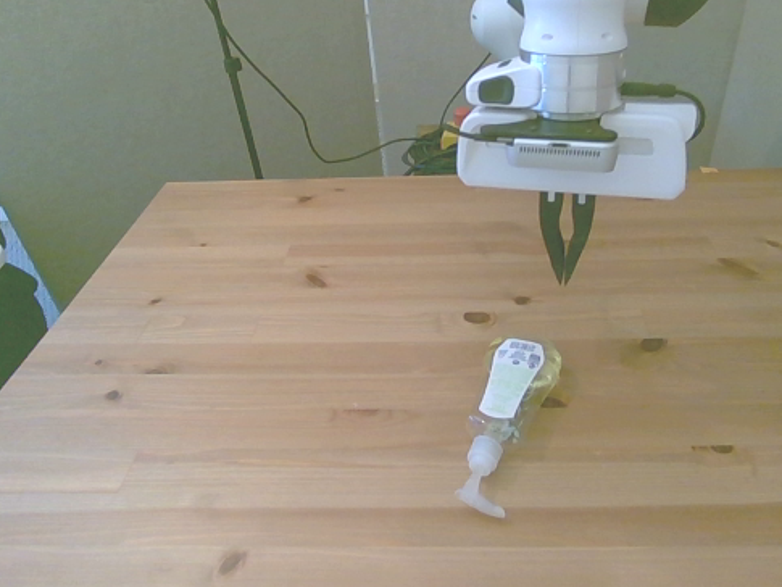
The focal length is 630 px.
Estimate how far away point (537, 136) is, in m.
0.547
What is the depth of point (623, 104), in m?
0.529
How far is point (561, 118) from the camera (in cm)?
51.9
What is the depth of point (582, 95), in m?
0.496
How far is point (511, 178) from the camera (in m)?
0.566
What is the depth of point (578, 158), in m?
0.542
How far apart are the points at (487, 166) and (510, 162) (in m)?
0.021
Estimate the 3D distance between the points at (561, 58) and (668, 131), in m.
0.107
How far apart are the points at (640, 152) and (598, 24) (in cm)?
11.2
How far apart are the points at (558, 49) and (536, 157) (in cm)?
10.1
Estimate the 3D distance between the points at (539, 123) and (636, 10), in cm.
13.4
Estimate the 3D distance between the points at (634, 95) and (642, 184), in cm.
7.4
